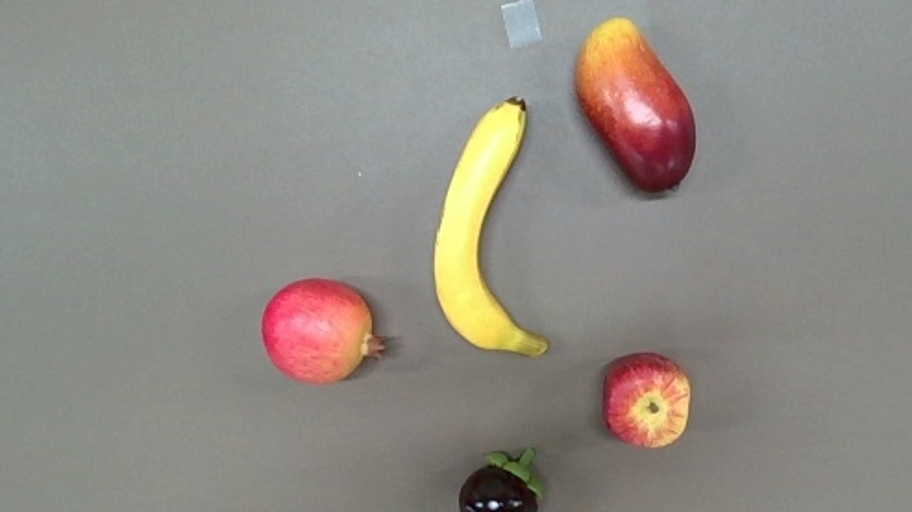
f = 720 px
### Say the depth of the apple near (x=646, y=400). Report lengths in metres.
0.510 metres.

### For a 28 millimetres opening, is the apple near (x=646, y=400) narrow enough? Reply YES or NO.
NO.

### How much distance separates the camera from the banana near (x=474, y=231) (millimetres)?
515 millimetres.

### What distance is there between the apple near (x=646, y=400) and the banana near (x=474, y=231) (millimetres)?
172 millimetres or so.

